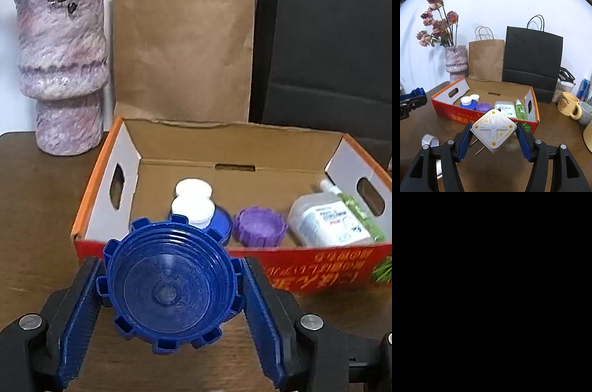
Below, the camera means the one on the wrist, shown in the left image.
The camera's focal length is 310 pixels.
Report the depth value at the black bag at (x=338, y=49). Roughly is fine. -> That's 14 inches.
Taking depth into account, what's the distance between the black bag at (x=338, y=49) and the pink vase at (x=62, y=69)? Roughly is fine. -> They're about 14 inches apart.
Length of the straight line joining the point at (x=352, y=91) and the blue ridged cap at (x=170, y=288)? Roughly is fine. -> About 16 inches.
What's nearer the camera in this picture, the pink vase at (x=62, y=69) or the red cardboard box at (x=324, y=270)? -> Looks like the red cardboard box.
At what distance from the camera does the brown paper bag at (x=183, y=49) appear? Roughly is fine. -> About 15 inches from the camera.
